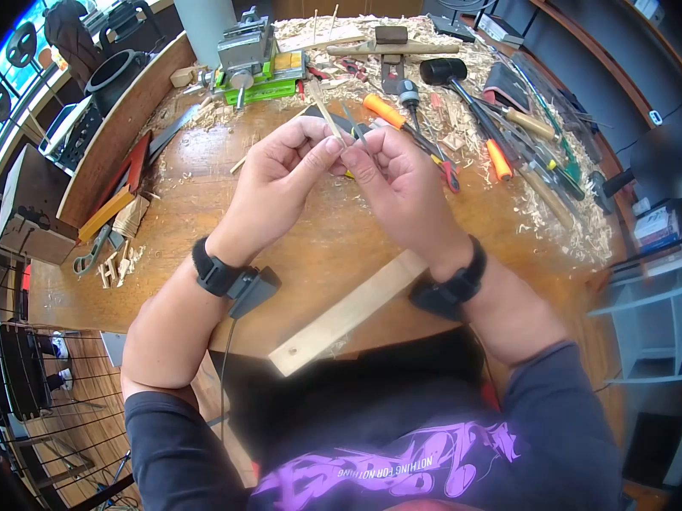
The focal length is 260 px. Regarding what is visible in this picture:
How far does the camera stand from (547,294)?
0.339 m

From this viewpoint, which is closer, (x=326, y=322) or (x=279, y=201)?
(x=279, y=201)

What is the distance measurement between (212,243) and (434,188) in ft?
0.716

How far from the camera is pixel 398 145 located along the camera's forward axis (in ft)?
0.729

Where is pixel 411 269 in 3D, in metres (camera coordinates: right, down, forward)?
(0.088, 0.018, 0.317)

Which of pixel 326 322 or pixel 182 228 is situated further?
pixel 182 228

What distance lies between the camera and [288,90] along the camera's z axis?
0.410 metres

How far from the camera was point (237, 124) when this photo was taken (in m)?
0.393

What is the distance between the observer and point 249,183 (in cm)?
21.9

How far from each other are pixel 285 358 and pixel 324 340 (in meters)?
0.050

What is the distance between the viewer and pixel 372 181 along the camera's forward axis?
22.9cm

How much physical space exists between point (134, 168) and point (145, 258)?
16.6cm

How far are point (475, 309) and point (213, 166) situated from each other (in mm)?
432

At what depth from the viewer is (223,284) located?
24.6 cm

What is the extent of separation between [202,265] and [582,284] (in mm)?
622

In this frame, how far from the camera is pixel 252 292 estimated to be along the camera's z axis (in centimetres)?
26.8

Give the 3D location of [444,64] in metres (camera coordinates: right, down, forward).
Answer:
(0.196, -0.370, 0.376)

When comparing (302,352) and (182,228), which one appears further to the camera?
(182,228)

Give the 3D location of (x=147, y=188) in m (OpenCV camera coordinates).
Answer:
(-0.345, -0.121, 0.362)

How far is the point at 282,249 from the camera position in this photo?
0.341m

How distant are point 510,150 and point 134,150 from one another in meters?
0.699
